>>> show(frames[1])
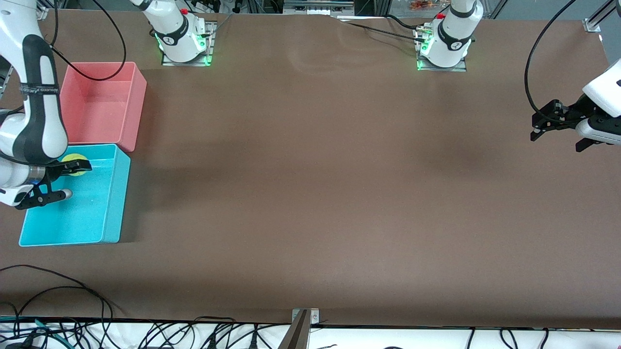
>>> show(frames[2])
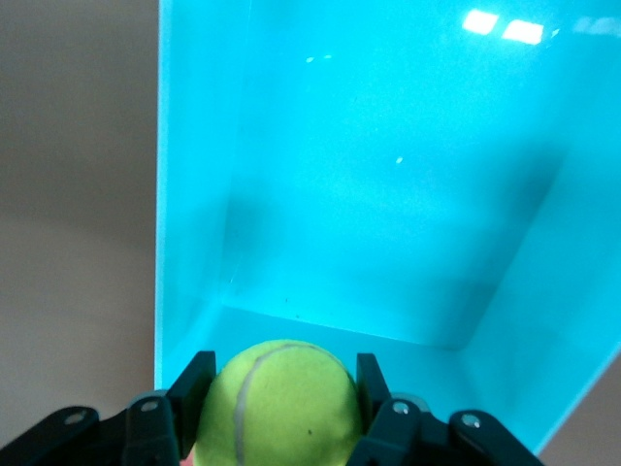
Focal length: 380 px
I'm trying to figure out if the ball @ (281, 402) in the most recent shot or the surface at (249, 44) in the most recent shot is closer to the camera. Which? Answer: the ball @ (281, 402) in the most recent shot
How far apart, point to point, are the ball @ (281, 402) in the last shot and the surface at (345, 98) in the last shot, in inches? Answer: 7.5 in
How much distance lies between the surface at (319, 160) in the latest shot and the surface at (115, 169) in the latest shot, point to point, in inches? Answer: 5.8 in
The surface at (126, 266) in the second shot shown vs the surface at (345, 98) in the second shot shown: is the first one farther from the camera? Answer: yes
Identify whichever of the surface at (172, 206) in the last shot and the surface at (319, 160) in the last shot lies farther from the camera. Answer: the surface at (319, 160) in the last shot
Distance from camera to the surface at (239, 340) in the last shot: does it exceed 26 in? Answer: no
